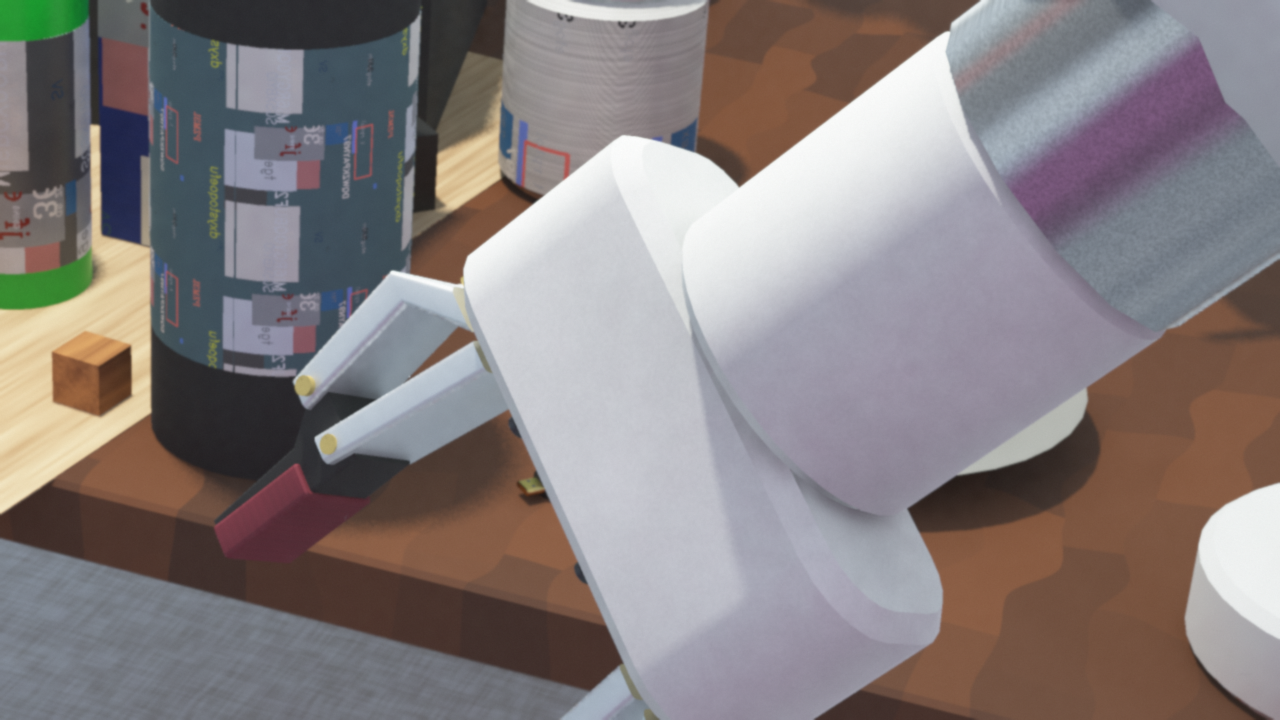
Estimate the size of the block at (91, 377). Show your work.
Physical size ≈ 3.0 cm
Opposite edges: (91, 332), (91, 413)
Apparent size = 413 − 332 = 81 px
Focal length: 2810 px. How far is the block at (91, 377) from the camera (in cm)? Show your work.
Distance = focal length × physical size / apparent size = 2810 × 3.0 / 81 = 104.1 cm
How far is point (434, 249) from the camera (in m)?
1.123
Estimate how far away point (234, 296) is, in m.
0.916
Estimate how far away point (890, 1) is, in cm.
143.0
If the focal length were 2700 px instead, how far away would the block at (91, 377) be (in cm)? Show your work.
Distance = focal length × physical size / apparent size = 2700 × 3.0 / 81 = 100.0 cm
